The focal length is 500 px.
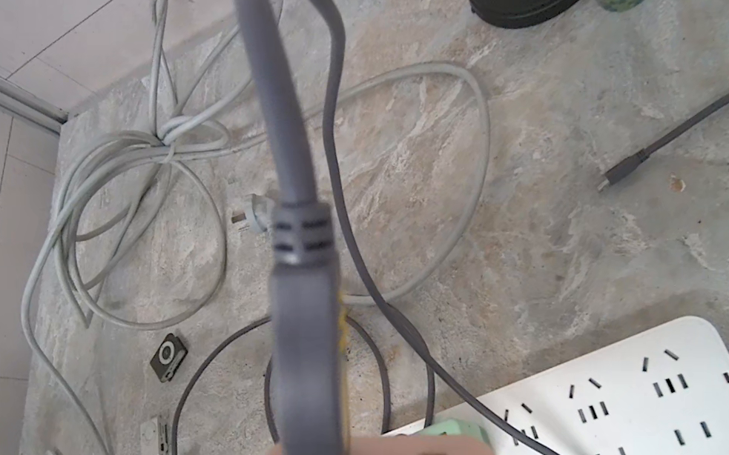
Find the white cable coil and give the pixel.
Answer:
(176, 135)

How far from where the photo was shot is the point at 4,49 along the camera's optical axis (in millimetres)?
699

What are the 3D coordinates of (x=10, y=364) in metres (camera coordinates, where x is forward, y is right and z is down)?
(0.696, -0.503, 0.184)

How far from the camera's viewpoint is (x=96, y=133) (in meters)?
0.732

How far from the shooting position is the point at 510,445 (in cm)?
29.5

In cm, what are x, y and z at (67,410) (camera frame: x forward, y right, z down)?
(60.3, -37.1, 21.6)

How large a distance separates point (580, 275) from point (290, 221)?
0.297 metres

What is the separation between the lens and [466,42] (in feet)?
1.464

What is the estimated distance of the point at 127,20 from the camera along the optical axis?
0.659 metres

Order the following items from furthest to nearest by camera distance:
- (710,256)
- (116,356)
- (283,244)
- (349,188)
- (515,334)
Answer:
1. (116,356)
2. (349,188)
3. (515,334)
4. (710,256)
5. (283,244)

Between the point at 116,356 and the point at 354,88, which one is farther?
the point at 116,356

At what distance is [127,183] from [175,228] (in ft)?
0.397

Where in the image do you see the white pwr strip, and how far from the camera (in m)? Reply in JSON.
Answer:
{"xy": [702, 416], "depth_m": 0.249}

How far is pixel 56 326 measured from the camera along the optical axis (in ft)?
2.187

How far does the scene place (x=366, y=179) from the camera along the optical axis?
45.8 centimetres

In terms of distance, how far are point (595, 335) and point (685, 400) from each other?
0.069 meters

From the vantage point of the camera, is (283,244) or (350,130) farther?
(350,130)

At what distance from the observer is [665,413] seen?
0.845 feet

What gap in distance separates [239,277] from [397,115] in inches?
8.41
